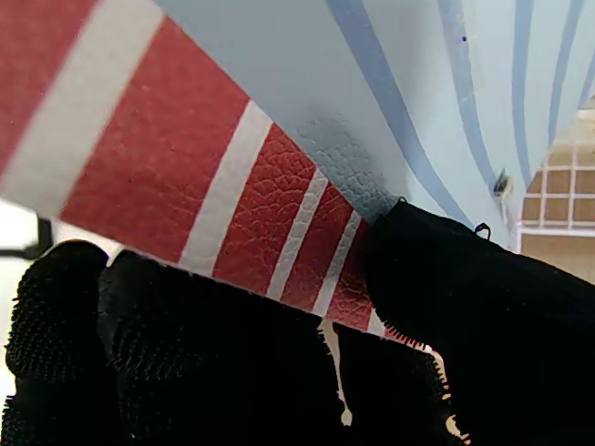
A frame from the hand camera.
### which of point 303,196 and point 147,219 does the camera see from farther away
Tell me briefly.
Point 303,196 is further away.

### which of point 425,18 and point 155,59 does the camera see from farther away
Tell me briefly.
Point 425,18 is further away.

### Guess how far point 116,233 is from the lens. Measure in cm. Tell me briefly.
I'd estimate 6.8 centimetres.

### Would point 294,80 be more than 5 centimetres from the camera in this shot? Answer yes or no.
Yes.

